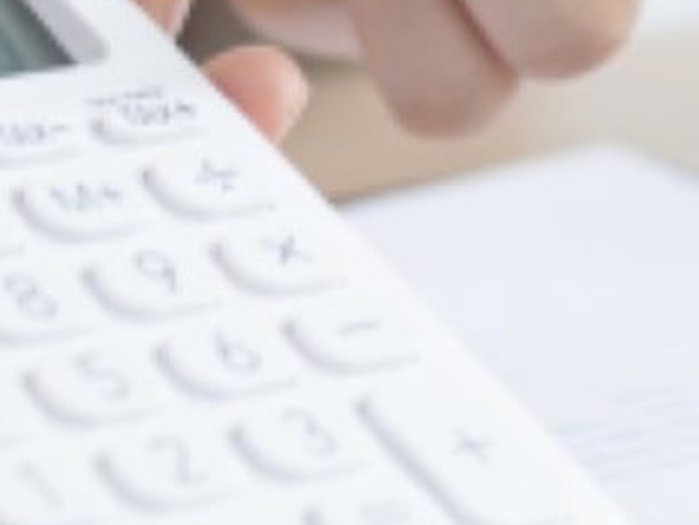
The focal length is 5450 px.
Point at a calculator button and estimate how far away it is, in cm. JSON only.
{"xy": [471, 462], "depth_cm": 64.5}
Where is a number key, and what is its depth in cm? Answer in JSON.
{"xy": [35, 496], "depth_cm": 62.7}
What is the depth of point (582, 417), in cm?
73.3
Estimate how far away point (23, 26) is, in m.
0.711
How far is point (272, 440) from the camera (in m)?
0.643
